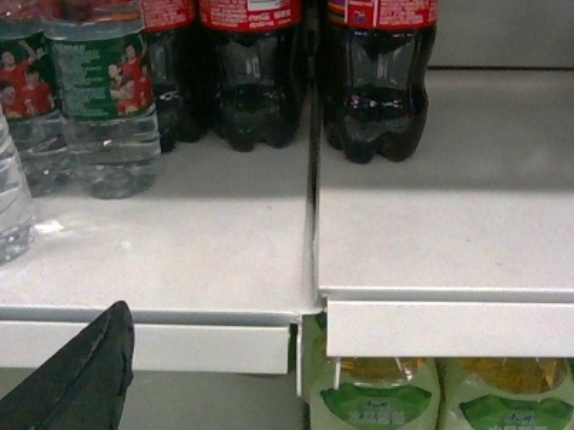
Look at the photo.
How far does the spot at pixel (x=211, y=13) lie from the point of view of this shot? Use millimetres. The depth is 403 millimetres.
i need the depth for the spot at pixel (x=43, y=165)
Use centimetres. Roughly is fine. About 41 centimetres.
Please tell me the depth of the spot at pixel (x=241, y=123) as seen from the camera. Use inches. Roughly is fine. Roughly 18 inches.
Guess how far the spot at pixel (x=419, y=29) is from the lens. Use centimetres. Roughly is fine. The depth is 38 centimetres.
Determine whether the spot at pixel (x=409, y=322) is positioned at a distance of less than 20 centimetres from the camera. no
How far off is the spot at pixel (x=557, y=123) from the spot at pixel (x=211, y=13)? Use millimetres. Looks like 305 millimetres.
